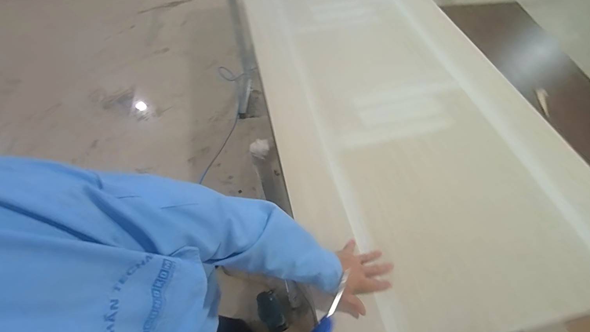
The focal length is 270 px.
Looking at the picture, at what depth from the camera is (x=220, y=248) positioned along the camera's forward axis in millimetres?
375

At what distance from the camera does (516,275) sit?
1.912ft

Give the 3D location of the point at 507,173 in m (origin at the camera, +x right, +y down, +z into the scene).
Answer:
(0.542, 0.019, 0.694)

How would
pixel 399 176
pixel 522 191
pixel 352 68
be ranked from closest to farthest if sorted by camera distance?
pixel 522 191 → pixel 399 176 → pixel 352 68

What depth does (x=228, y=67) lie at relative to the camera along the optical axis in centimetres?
203.9

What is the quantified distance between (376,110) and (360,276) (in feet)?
1.710

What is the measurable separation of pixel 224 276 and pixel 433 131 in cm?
112.5

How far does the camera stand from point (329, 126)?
896 millimetres

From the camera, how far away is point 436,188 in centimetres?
76.2

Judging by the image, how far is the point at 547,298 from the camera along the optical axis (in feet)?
1.808

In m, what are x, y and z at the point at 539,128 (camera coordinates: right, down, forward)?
(0.615, -0.095, 0.684)

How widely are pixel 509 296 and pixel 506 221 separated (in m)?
0.171

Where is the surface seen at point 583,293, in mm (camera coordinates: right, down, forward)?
(583, 257, 550)

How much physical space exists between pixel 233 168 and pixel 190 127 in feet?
1.543

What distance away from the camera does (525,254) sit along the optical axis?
0.601m

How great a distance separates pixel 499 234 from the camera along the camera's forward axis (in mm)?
638

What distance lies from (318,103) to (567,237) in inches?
28.01

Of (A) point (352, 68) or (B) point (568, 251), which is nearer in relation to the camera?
(B) point (568, 251)

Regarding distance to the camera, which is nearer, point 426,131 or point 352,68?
point 426,131

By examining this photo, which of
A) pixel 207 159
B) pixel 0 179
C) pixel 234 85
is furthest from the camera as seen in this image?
pixel 234 85

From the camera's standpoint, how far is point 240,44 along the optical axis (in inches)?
81.71

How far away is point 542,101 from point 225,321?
219.7cm

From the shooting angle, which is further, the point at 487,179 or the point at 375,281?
the point at 487,179
